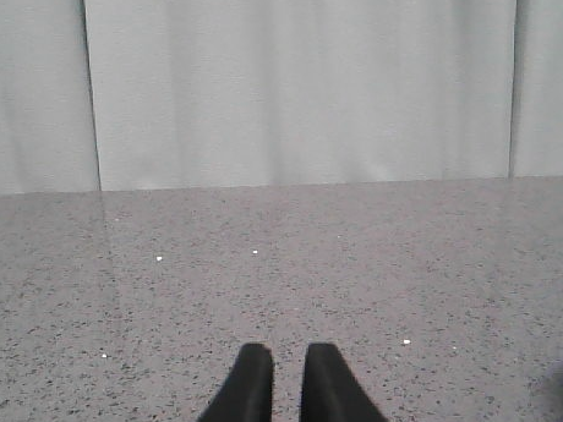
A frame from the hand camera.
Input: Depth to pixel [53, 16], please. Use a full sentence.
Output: From the lens, pixel [53, 16] is about 569 mm away.
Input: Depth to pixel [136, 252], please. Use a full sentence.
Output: From the lens, pixel [136, 252] is about 469 mm away.
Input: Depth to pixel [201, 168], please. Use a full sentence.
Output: From the lens, pixel [201, 168] is about 624 mm away.
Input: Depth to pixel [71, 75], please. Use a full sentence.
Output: From the lens, pixel [71, 75] is about 587 mm away.
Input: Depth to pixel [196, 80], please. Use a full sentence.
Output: From the lens, pixel [196, 80] is about 591 mm away.
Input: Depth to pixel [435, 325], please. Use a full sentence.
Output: From the lens, pixel [435, 325] is about 348 mm away.
